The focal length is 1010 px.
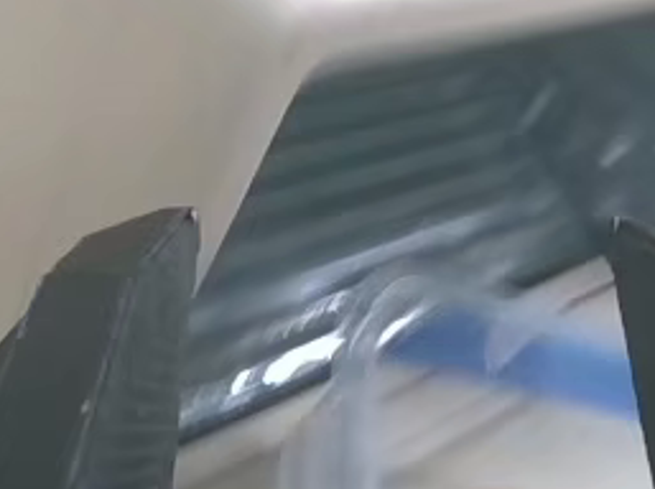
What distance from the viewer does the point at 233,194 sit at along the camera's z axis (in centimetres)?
10.9

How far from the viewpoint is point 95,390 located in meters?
0.068

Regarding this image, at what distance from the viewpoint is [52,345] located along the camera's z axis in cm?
7.1

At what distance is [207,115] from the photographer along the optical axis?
0.102m

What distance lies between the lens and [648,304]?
0.091 meters

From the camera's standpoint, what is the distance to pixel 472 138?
12.91 inches

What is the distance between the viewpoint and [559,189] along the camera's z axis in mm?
336

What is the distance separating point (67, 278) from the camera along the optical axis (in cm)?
7.9
